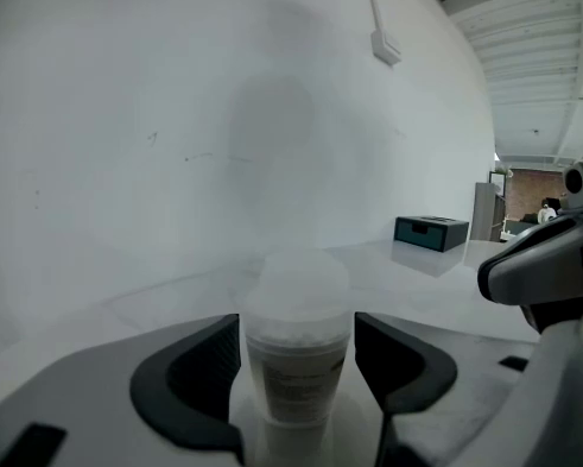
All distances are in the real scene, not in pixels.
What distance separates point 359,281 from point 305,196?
191mm

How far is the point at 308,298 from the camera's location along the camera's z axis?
19.7 centimetres

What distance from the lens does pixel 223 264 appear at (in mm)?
309

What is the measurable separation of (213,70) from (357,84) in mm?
334

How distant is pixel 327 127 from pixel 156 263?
41.4 cm

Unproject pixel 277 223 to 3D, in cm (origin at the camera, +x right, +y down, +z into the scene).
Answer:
(-2.7, -1.8, 33.8)

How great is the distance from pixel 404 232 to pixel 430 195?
0.25 m

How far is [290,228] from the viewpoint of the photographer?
13.83 inches

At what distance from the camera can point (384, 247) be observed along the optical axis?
407 millimetres

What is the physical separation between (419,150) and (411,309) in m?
0.56

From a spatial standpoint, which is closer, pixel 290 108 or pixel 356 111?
pixel 290 108

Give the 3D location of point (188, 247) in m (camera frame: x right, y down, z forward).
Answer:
(-0.173, 0.025, 0.281)

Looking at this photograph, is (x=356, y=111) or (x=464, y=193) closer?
(x=356, y=111)

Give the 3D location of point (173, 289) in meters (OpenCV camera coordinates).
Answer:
(-0.161, 0.077, 0.219)

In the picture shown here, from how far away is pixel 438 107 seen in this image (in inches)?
19.77

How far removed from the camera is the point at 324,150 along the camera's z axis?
348 millimetres

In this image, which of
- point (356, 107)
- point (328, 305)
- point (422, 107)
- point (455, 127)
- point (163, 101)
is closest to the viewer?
point (328, 305)

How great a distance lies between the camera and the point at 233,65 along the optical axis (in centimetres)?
24.2

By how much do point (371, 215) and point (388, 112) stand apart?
303 mm

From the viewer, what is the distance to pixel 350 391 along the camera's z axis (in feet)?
0.31

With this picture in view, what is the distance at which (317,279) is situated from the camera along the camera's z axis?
246mm

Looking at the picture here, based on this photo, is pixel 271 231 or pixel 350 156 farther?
pixel 350 156

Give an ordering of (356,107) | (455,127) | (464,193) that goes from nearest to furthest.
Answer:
(356,107)
(455,127)
(464,193)
